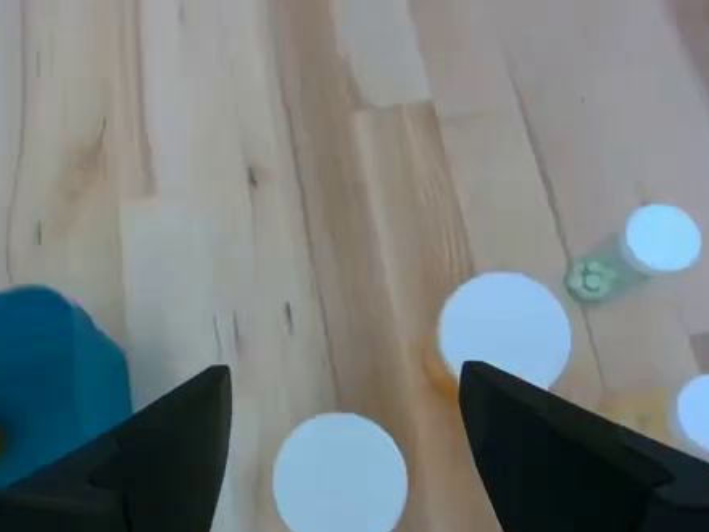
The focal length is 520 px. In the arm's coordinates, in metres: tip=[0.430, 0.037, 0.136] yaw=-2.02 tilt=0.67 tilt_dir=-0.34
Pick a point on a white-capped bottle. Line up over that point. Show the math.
White-capped bottle: pixel (339, 477)
Going straight down, the gripper lands at: (345, 418)
Error right in the picture ≈ -0.003 m
Error up in the picture ≈ -0.019 m
Picture right, in the arm's axes = (cos(yaw), sin(yaw)) = (cos(-2.02), sin(-2.02)) = (-0.434, -0.901)
Picture up, in the arm's axes = (-sin(yaw), cos(yaw)) = (0.901, -0.434)
Move = error right * picture right + error up * picture up = -0.003 * (-0.434, -0.901) + (-0.019) * (0.901, -0.434) = (-0.016, 0.011) m
Target = tip + move = (0.430, 0.037) + (-0.016, 0.011) = (0.414, 0.048) m
Length of the move = sqrt((-0.016)^2 + 0.011^2) = 0.019 m
Already lined up (within 0.02 m)? 0.019 < 0.02, so yes
